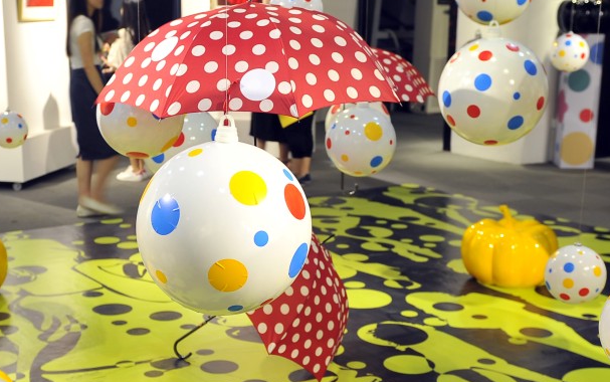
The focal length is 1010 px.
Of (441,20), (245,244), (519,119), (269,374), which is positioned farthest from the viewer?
(441,20)

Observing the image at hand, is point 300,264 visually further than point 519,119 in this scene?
No

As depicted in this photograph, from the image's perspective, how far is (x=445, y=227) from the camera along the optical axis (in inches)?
313

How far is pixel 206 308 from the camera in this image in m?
2.09

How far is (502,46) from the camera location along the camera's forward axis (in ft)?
12.6

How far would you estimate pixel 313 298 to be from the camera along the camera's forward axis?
410cm

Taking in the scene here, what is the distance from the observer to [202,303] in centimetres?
206

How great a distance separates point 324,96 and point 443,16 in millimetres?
12741

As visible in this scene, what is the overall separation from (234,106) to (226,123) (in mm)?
415

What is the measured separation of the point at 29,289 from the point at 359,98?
3.60m

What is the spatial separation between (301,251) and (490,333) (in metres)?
3.60

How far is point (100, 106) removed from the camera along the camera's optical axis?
3259 mm

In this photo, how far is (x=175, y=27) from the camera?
316 cm

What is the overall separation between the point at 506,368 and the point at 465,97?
176 cm

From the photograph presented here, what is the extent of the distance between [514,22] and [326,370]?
21.9 feet

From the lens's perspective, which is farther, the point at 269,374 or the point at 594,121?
the point at 594,121

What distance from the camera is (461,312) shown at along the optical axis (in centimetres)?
585

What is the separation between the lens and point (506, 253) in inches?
246

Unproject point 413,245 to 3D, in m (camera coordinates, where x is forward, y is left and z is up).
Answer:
(7.35, -0.79, -0.40)

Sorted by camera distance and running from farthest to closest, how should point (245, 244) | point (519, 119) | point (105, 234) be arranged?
point (105, 234)
point (519, 119)
point (245, 244)

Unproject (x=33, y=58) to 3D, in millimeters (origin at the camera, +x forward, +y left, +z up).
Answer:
(9546, 2526, 1224)

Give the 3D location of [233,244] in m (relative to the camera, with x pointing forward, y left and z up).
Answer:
(1.94, 0.14, -0.10)

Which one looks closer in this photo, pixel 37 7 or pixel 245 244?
pixel 245 244
